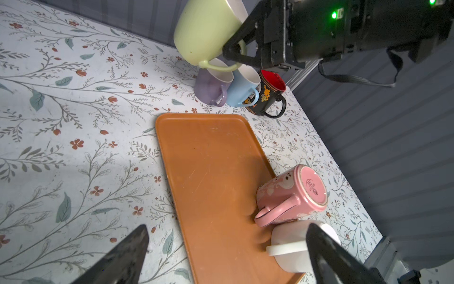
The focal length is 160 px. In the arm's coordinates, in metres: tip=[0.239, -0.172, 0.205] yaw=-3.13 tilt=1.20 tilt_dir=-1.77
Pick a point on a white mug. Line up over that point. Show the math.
White mug: at (290, 241)
Spot straight below the gripper: (161, 263)
Error right in the image ≈ 0.210 m
Error up in the image ≈ 0.032 m
Image right, in the arm's axes = (cos(yaw), sin(yaw)) = (cos(-3.13), sin(-3.13)) = (-1.000, -0.012)
Image up, in the arm's axes = (-sin(yaw), cos(yaw)) = (0.012, -1.000)
Move = error right × image right + error up × image up = 0.210 × (-1.000, -0.012) + 0.032 × (0.012, -1.000) = (-0.210, -0.035) m
Target = tip + move = (0.239, -0.172) + (-0.210, -0.035) = (0.029, -0.207) m
Distance to move = √((-0.210)² + (-0.035)²) = 0.213 m
Lined up to begin with (within 0.02 m)? 0.213 ≥ 0.02, so no
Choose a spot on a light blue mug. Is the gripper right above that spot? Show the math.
Light blue mug: at (242, 93)
Spot straight below the gripper: (161, 263)
Error right in the image ≈ 0.121 m
Error up in the image ≈ 0.365 m
Image right, in the arm's axes = (cos(yaw), sin(yaw)) = (cos(-3.13), sin(-3.13)) = (-1.000, -0.012)
Image up, in the arm's axes = (-sin(yaw), cos(yaw)) = (0.012, -1.000)
Move = error right × image right + error up × image up = 0.121 × (-1.000, -0.012) + 0.365 × (0.012, -1.000) = (-0.117, -0.366) m
Target = tip + move = (0.239, -0.172) + (-0.117, -0.366) = (0.122, -0.538) m
Distance to move = √((-0.117)² + (-0.366)²) = 0.384 m
Lined up (within 0.02 m)? 0.384 ≥ 0.02, so no
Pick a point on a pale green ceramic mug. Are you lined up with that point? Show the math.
Pale green ceramic mug: at (203, 34)
Spot straight below the gripper: (161, 263)
Error right in the image ≈ -0.035 m, after correcting for the viewing angle (in raw pixels, the point is right of the landing spot)
Error up in the image ≈ 0.226 m
Image right, in the arm's axes = (cos(yaw), sin(yaw)) = (cos(-3.13), sin(-3.13)) = (-1.000, -0.012)
Image up, in the arm's axes = (-sin(yaw), cos(yaw)) = (0.012, -1.000)
Move = error right × image right + error up × image up = -0.035 × (-1.000, -0.012) + 0.226 × (0.012, -1.000) = (0.038, -0.226) m
Target = tip + move = (0.239, -0.172) + (0.038, -0.226) = (0.277, -0.398) m
Distance to move = √(0.038² + (-0.226)²) = 0.229 m
Lined up (within 0.02 m)? 0.229 ≥ 0.02, so no
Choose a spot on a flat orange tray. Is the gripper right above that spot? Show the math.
Flat orange tray: at (208, 160)
Spot straight below the gripper: (161, 263)
Error right in the image ≈ 0.058 m
Error up in the image ≈ 0.174 m
Image right, in the arm's axes = (cos(yaw), sin(yaw)) = (cos(-3.13), sin(-3.13)) = (-1.000, -0.012)
Image up, in the arm's axes = (-sin(yaw), cos(yaw)) = (0.012, -1.000)
Move = error right × image right + error up × image up = 0.058 × (-1.000, -0.012) + 0.174 × (0.012, -1.000) = (-0.056, -0.175) m
Target = tip + move = (0.239, -0.172) + (-0.056, -0.175) = (0.183, -0.347) m
Distance to move = √((-0.056)² + (-0.175)²) = 0.184 m
Lined up (within 0.02 m)? 0.184 ≥ 0.02, so no
